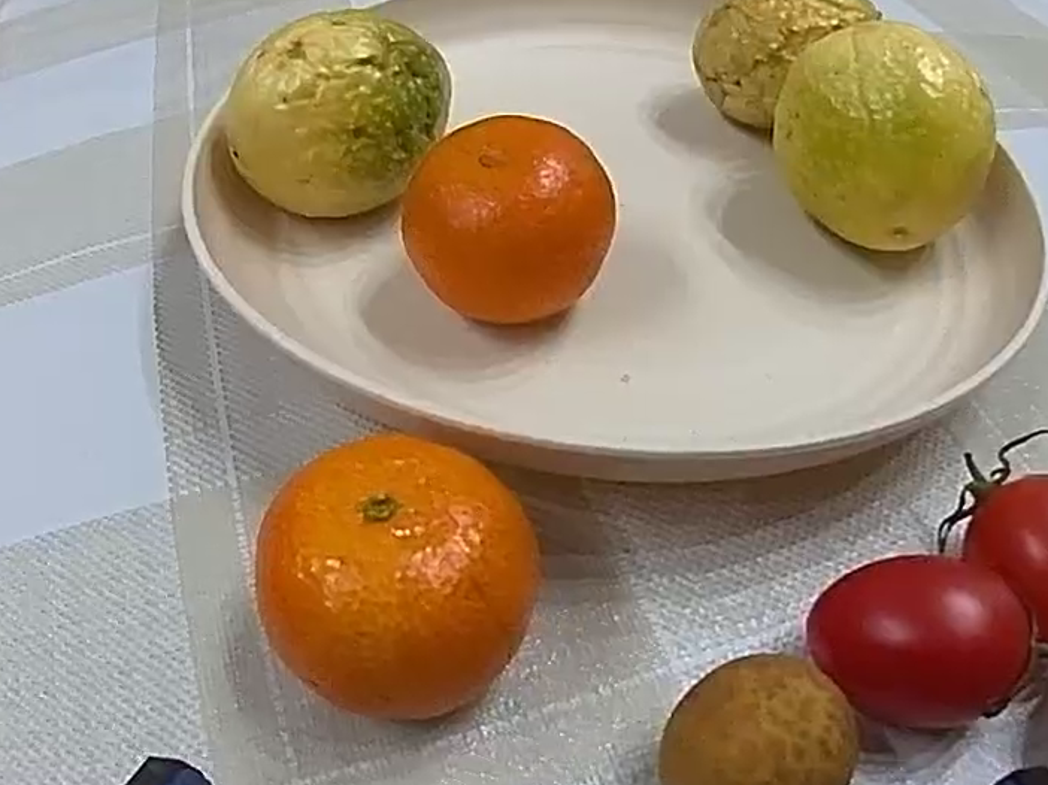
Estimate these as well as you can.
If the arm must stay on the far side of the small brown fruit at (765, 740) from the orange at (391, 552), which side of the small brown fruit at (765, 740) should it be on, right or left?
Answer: right
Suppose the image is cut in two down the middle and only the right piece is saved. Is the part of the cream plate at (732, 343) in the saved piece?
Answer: yes
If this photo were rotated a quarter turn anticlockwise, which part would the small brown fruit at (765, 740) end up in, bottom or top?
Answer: top
